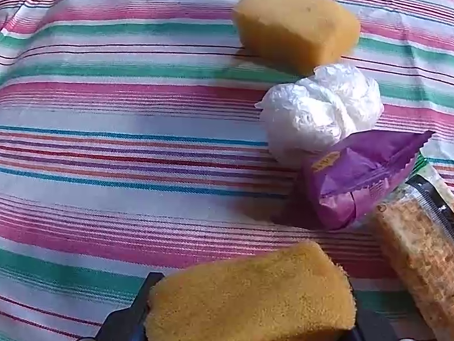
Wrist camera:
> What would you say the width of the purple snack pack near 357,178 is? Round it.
0.03 m.
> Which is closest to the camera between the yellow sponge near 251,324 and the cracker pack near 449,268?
The yellow sponge.
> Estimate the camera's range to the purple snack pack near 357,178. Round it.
0.12 m.
